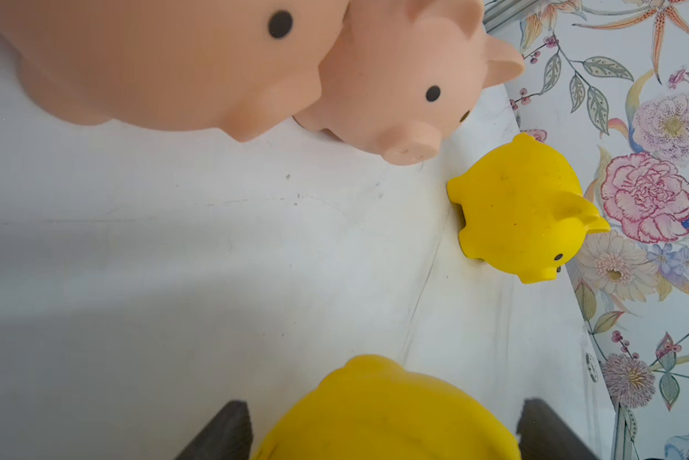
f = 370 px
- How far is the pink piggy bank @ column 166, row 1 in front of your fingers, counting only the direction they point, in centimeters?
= 2.6
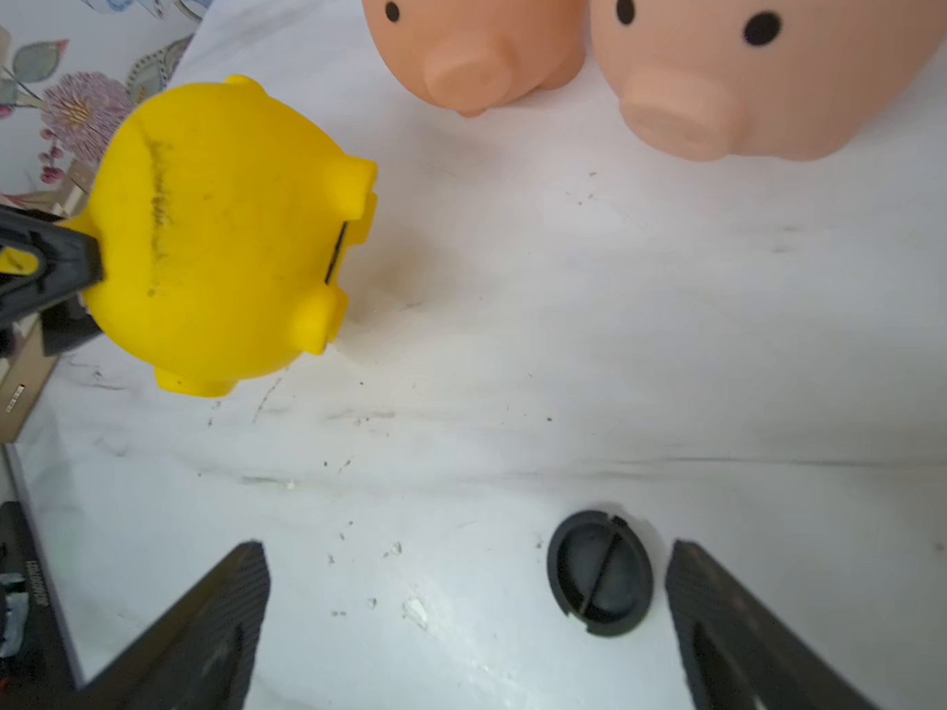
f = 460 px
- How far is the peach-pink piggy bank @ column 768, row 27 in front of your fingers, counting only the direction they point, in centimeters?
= 6.4
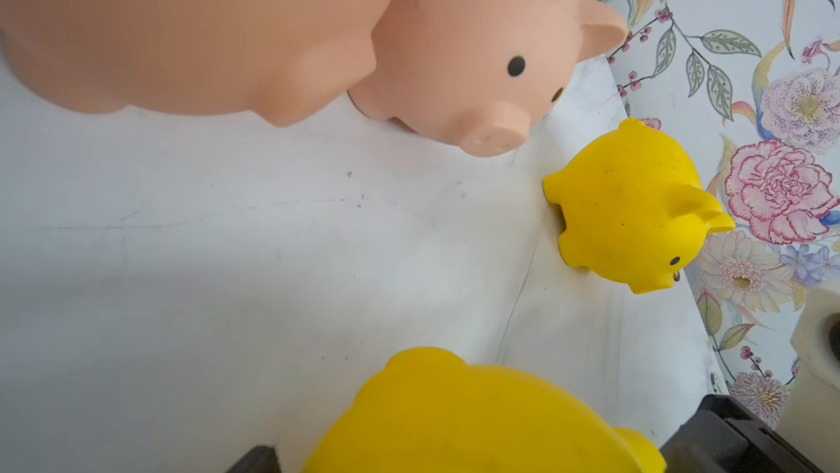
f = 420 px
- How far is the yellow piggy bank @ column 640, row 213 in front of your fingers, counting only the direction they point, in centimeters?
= 19.4
